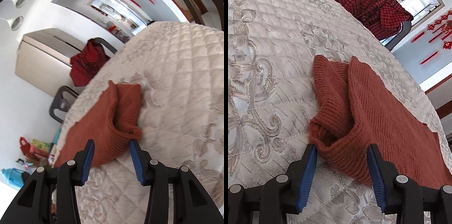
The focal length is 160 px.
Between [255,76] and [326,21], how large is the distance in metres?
0.223

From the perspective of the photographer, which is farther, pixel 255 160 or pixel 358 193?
pixel 358 193

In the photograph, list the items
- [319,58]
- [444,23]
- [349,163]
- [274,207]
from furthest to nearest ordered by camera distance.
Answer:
[444,23], [319,58], [349,163], [274,207]

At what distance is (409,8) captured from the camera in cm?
264.9

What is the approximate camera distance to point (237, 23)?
0.406ft

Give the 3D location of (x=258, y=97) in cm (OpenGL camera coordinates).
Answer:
(-6.2, 1.0, -11.1)

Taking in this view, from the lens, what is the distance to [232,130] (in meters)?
0.086

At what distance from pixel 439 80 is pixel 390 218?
2.471 metres

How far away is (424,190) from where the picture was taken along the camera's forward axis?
7.0 centimetres

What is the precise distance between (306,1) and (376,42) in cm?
26.6

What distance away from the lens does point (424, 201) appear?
0.208 ft

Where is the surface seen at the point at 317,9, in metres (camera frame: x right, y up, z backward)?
(-0.048, 0.213, -0.286)

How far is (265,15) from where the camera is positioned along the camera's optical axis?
16.2 cm

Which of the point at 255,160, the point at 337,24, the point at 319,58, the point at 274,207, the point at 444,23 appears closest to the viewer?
the point at 274,207

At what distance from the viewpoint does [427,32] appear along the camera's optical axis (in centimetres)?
252.5

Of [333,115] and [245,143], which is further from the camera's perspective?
[333,115]

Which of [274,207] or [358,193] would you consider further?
[358,193]

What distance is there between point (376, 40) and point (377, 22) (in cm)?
24.0

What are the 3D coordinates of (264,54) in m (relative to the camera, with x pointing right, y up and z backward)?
(-0.072, 0.054, -0.134)

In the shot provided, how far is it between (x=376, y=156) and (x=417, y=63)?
2.790m

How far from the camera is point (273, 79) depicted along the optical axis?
0.129 metres

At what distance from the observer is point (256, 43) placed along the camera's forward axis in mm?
133

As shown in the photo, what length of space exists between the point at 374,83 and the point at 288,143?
0.151 m
